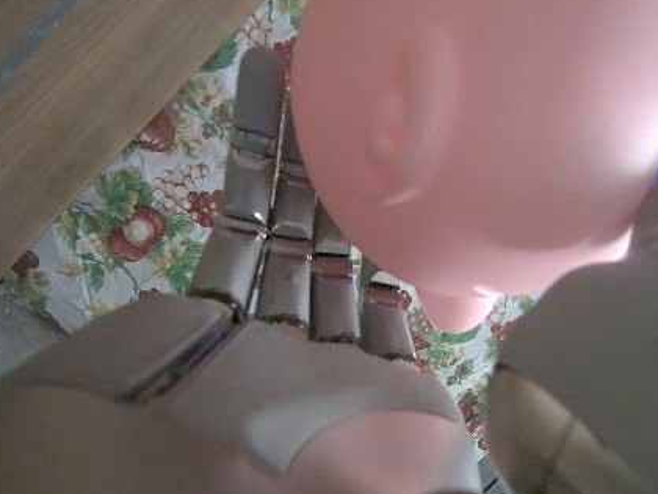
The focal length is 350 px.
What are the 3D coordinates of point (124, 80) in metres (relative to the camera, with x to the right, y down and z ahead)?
(-0.219, -0.170, 0.449)

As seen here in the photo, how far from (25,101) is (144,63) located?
0.125 meters

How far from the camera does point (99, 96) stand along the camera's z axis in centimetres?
43.9

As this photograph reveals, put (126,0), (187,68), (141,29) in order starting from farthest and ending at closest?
(187,68) > (141,29) > (126,0)

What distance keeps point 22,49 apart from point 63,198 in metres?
0.291

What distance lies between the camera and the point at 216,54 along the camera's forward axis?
1.837 feet

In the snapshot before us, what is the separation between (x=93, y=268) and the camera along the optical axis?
63.8 centimetres

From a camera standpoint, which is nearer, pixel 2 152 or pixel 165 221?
pixel 2 152

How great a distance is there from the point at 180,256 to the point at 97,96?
0.253 meters

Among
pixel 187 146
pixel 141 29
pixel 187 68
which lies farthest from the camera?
pixel 187 146

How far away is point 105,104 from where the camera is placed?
45.9 cm

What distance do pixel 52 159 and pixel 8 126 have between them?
0.099 metres

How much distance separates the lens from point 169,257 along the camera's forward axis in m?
0.631

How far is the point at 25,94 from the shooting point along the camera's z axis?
36.1cm

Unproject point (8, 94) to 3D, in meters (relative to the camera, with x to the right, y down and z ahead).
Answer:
(-0.253, -0.113, 0.347)

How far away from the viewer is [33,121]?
0.396 meters

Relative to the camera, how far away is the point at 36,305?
0.657m

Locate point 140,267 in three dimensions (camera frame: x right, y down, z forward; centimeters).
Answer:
(-29.3, 3.2, 63.6)

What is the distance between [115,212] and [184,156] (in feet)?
0.442

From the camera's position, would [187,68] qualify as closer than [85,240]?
Yes

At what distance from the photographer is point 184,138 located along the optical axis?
0.589 m

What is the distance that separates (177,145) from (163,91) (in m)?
0.077

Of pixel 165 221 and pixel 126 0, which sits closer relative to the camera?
pixel 126 0
